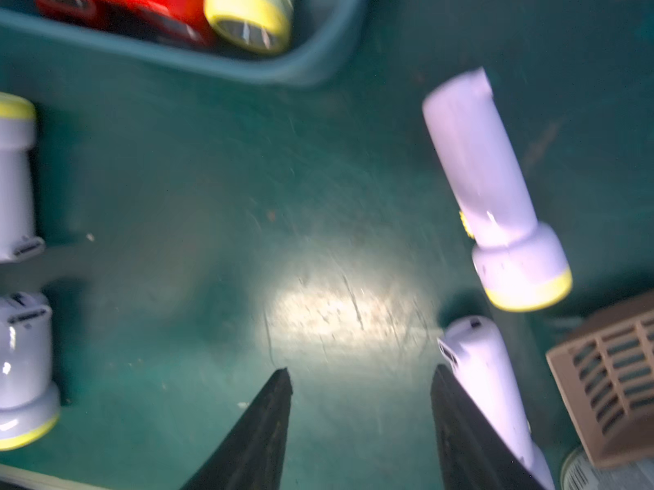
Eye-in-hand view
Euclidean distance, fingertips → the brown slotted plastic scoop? 0.217 metres
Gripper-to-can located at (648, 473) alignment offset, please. 0.182 metres right; 0.114 metres down
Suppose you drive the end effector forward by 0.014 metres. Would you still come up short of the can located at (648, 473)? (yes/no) yes
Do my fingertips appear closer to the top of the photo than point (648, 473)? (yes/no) yes
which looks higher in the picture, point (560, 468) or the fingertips the fingertips
